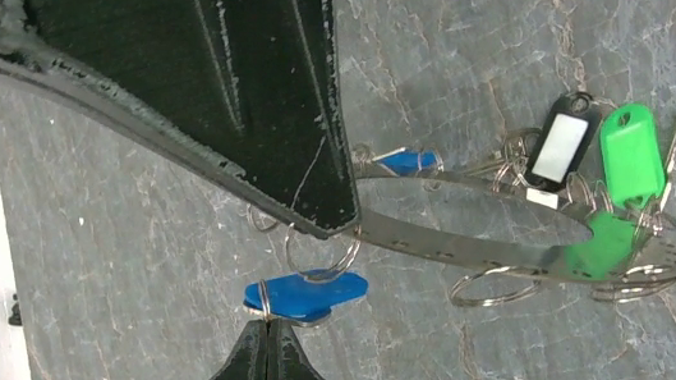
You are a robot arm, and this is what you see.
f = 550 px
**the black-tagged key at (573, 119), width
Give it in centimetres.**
2.1 centimetres

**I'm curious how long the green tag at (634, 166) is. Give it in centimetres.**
4.2 centimetres

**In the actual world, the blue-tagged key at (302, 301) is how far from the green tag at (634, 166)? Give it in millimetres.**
170 millimetres

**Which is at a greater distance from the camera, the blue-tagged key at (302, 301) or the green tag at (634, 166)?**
The green tag

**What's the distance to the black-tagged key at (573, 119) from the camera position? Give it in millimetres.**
250 millimetres

